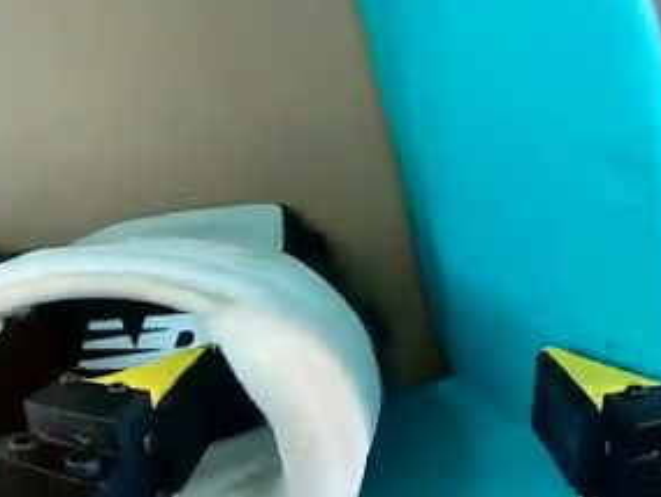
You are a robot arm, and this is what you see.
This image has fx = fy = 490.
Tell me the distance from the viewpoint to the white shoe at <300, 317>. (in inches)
3.6 inches, roughly.

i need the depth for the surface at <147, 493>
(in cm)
Approximately 7.9 centimetres.

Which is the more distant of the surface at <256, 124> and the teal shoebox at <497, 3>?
The surface at <256, 124> lies farther out.

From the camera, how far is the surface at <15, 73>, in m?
About 0.163 metres from the camera.

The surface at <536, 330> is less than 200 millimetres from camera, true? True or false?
True

